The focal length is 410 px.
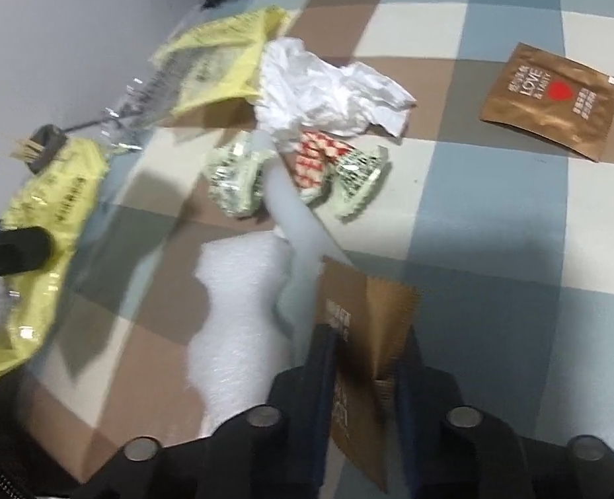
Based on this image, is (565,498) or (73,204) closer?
(565,498)

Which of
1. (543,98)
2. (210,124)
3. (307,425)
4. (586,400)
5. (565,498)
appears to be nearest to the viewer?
(565,498)

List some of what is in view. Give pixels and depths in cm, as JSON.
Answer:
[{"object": "white foam sheet", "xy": [236, 329], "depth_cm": 15.1}, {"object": "crumpled white tissue", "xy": [328, 91], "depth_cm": 17.7}, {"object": "crumpled brown sachet", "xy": [368, 309], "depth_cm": 10.6}]

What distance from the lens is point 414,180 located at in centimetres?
17.4

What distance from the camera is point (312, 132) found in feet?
0.584

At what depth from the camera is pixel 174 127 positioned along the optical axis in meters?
0.259

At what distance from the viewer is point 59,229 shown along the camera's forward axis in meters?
0.146

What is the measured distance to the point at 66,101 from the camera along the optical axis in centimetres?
88.3

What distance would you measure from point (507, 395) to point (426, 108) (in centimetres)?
14.0

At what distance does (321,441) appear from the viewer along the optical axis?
76 mm

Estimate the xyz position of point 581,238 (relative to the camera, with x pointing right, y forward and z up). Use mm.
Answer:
(107, 134, 3)

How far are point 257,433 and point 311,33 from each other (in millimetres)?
259

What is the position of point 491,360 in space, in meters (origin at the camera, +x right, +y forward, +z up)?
(0.064, 0.130, -0.040)

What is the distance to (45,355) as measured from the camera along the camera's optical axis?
0.212 m

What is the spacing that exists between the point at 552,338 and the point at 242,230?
14.4cm

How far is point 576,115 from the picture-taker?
0.151 metres

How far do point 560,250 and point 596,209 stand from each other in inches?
1.04
